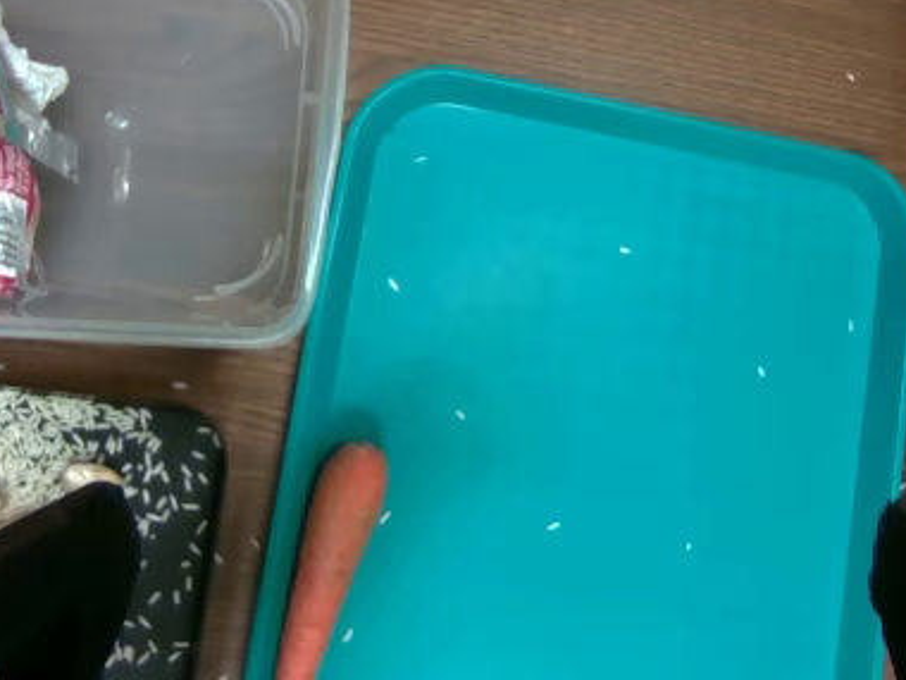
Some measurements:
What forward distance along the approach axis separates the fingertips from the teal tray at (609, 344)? 25.4 cm forward.
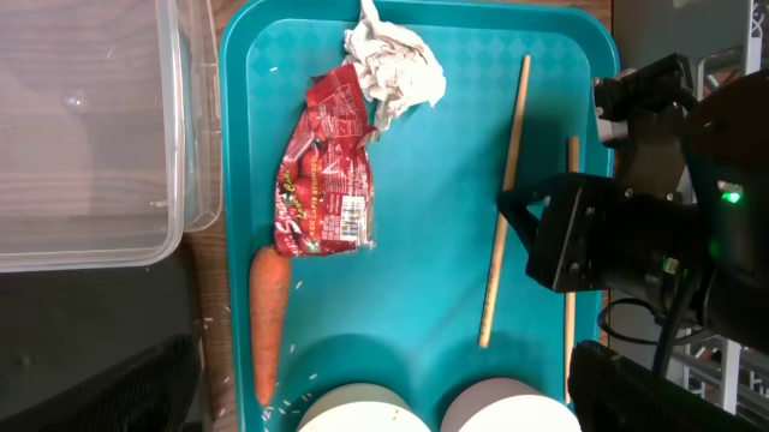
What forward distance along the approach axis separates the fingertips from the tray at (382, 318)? 18.2 cm forward.
